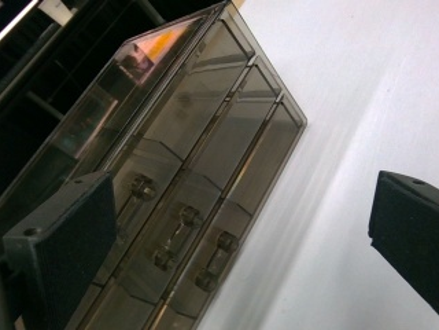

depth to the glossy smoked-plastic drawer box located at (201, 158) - 16cm
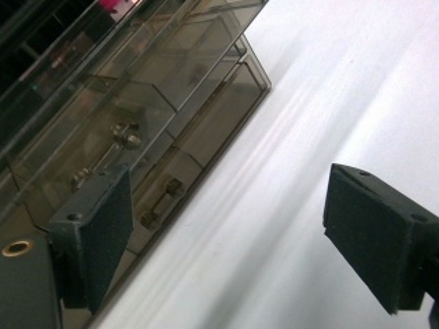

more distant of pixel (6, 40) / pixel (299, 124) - Pixel (6, 40)
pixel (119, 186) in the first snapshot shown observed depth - 14cm
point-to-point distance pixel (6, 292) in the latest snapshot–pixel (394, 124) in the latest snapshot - 18cm
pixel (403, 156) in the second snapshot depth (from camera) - 15cm
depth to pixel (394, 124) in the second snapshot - 16cm
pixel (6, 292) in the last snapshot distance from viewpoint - 5cm
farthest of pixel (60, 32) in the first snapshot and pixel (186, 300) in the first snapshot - Pixel (60, 32) in the first snapshot
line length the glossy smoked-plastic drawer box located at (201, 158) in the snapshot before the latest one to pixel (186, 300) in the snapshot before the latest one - 8cm
